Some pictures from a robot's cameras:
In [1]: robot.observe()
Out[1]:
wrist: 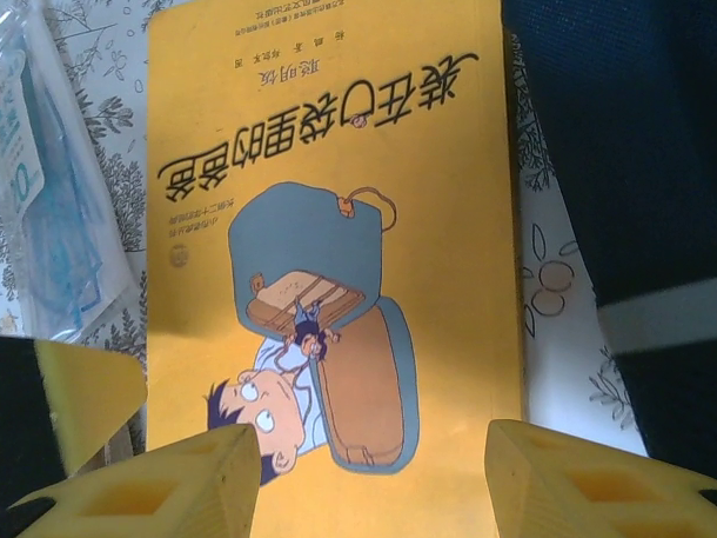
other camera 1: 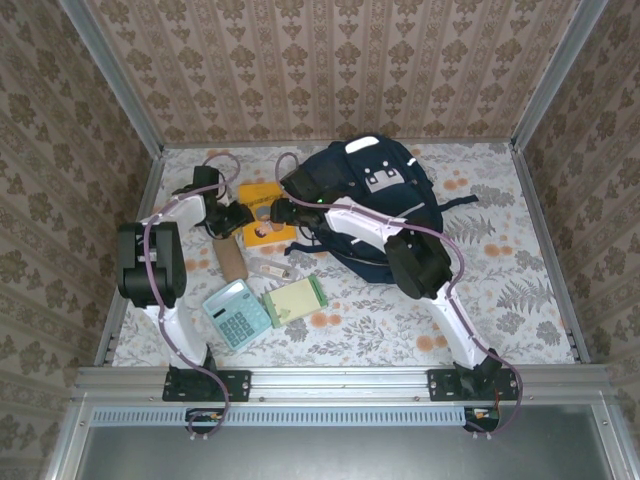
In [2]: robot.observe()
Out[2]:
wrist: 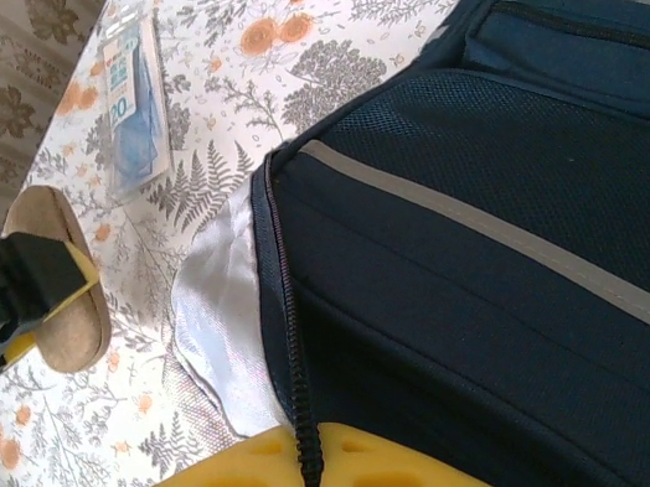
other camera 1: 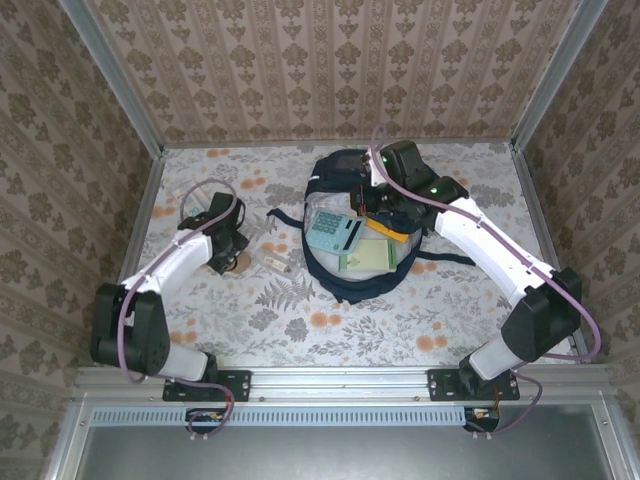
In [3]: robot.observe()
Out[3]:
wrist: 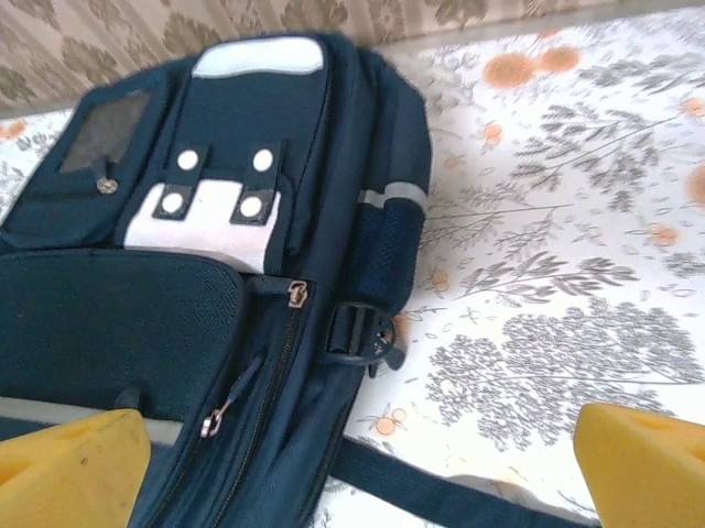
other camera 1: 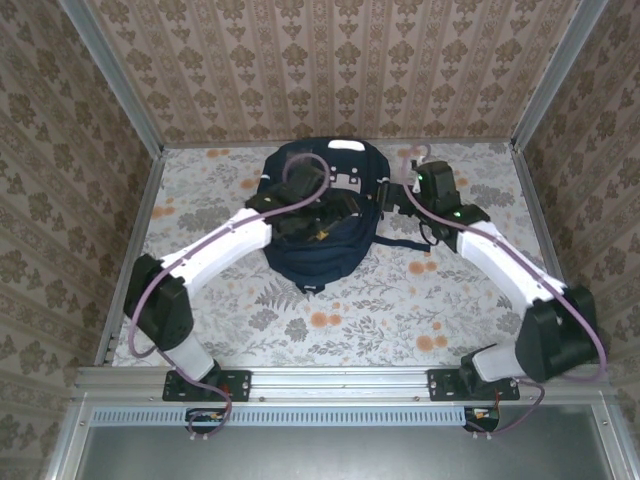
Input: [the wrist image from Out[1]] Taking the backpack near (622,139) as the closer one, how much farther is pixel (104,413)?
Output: 38 millimetres
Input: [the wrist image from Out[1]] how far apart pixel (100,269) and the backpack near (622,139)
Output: 232 millimetres
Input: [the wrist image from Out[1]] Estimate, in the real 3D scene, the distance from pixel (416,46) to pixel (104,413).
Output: 144 millimetres
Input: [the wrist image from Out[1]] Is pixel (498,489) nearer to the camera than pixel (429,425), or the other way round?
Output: pixel (498,489)
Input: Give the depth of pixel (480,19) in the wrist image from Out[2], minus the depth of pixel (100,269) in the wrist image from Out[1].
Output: 59 millimetres
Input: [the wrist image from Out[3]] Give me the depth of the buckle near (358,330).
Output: 219 millimetres
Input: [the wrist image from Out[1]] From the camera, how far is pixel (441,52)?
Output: 141 millimetres
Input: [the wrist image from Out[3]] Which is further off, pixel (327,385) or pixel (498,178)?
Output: pixel (498,178)
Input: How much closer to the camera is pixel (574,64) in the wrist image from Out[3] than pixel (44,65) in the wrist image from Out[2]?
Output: 288 millimetres
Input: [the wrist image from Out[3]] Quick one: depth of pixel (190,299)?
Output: 238 millimetres
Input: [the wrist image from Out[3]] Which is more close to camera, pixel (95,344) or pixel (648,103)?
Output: pixel (95,344)
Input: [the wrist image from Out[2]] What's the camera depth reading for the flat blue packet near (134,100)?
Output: 524 millimetres
